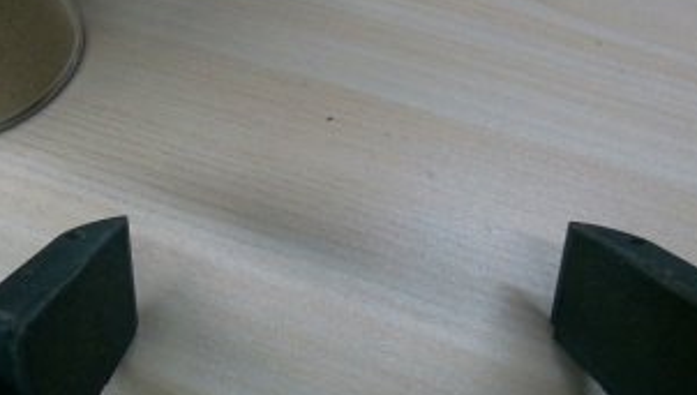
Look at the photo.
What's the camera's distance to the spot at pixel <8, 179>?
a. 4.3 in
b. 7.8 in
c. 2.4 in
a.

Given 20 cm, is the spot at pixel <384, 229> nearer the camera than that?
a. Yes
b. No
a.

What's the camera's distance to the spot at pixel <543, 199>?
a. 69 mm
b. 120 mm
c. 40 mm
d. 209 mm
b.

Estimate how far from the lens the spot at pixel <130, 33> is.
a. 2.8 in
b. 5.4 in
b.

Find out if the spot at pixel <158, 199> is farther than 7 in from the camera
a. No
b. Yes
a.

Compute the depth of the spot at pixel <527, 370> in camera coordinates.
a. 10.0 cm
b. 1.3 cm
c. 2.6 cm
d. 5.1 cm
a.

